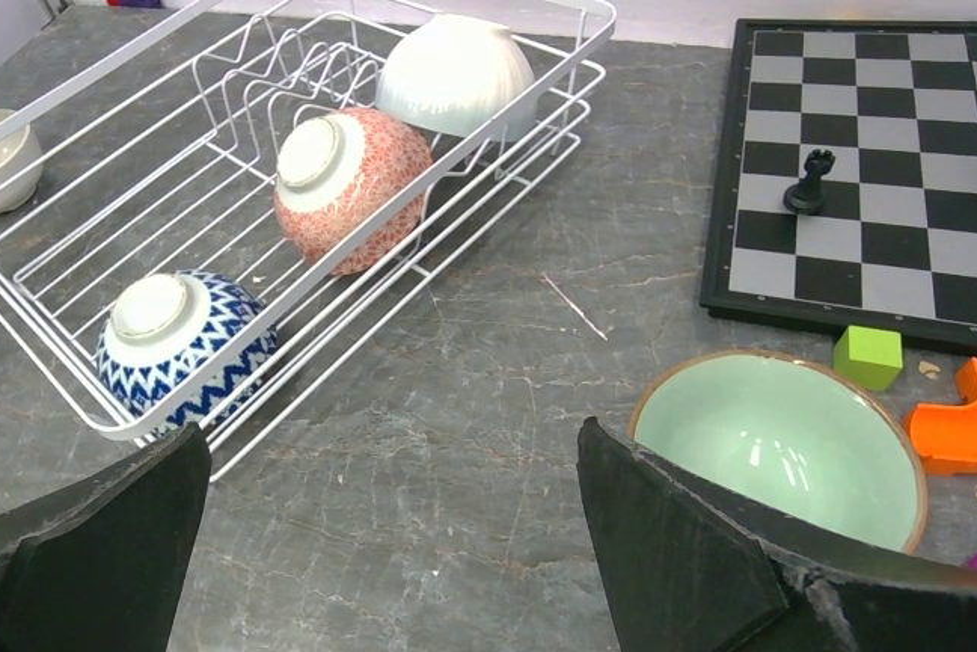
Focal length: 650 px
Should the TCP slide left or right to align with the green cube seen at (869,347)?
right

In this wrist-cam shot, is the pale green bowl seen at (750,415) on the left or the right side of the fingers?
right

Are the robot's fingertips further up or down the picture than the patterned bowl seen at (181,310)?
down

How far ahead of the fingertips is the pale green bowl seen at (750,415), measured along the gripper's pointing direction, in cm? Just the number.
10.0

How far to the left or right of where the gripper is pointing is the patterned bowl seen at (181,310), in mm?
left 123

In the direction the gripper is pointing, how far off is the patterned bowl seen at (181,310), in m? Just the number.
0.180

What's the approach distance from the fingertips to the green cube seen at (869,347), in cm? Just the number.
14.8

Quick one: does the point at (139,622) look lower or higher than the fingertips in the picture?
lower

